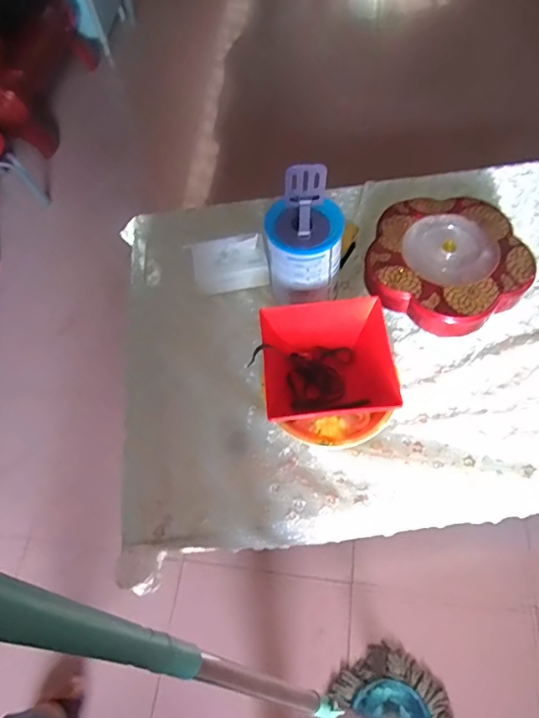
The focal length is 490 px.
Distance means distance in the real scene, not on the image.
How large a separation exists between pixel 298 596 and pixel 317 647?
112mm

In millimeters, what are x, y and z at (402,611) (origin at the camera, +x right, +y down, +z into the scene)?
(301, 573, 1108)

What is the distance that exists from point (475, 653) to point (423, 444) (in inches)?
23.42

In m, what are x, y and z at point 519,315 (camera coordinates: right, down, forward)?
(0.457, -0.079, 0.893)

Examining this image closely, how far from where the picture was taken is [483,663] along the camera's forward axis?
1.041 m

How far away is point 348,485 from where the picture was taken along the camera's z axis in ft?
2.514

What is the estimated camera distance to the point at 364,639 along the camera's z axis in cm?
109.7

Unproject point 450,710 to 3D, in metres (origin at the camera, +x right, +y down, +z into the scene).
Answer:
(0.375, 0.729, 1.010)

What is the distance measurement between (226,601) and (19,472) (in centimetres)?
65.2

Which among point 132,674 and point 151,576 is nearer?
point 151,576

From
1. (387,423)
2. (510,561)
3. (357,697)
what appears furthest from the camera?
(510,561)

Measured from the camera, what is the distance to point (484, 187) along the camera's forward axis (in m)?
1.077

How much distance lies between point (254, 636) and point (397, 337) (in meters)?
0.781

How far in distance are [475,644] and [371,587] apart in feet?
0.790

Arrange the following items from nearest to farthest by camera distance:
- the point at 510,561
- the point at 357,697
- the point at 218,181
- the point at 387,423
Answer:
the point at 387,423 < the point at 357,697 < the point at 510,561 < the point at 218,181

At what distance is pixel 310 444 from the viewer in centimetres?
79.1

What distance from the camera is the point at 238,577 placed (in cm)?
118.0

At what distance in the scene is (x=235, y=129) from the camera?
190.2 cm

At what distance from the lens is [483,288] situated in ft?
2.675

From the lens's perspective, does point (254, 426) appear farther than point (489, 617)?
No

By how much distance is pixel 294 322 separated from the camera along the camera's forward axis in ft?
2.702

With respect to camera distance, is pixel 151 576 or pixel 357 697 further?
pixel 357 697

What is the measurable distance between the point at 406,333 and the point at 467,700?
2.568ft
